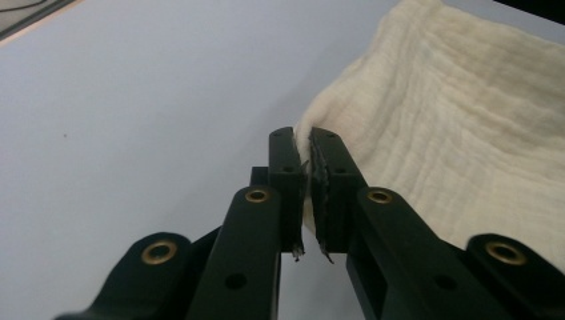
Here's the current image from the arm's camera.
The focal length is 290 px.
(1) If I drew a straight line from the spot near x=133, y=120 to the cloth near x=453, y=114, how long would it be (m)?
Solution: 0.232 meters
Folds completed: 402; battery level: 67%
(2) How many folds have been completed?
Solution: 402 folds have been completed.
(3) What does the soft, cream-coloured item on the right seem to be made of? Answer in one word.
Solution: Fabric
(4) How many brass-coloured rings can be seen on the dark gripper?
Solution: There are four brass-coloured rings on the gripper.
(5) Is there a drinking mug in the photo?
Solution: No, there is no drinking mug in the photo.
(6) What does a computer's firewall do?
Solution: A firewall monitors network traffic and blocks connections that aren't allowed.
